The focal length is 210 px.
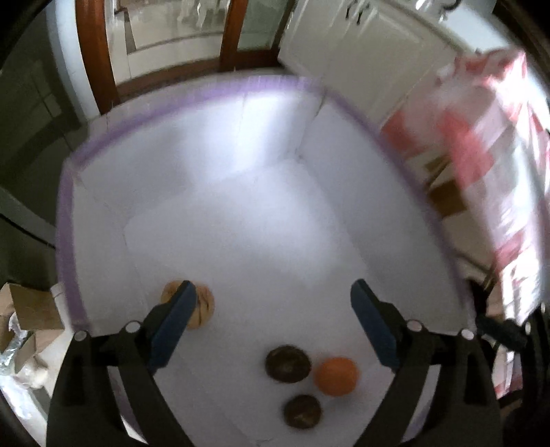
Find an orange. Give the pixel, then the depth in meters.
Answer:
[337,375], 0.162 meters

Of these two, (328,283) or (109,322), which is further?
(328,283)

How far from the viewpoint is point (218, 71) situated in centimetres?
96.8

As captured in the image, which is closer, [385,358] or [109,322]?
[385,358]

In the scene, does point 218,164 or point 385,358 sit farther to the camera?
point 218,164

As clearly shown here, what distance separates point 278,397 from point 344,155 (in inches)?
10.14

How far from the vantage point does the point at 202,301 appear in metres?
0.15

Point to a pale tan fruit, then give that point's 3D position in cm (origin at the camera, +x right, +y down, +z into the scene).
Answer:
[203,305], at (-5.5, 6.2, 15.1)

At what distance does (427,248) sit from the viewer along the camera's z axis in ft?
0.52

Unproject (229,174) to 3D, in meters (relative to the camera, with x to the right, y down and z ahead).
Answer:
(-0.049, -0.057, 0.224)

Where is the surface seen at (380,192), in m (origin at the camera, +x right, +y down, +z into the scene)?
(0.103, -0.032, 0.184)

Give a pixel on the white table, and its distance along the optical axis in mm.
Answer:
[240,206], 223 mm

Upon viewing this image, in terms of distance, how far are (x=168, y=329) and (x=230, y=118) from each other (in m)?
0.16

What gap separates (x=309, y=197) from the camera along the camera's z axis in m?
0.25

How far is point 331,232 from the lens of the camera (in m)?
0.24

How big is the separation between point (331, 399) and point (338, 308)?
0.11 meters

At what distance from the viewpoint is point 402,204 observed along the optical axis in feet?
0.55

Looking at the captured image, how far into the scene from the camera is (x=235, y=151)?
0.20 m

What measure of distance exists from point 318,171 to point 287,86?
113 millimetres

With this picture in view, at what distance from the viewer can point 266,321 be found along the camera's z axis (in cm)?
19.0
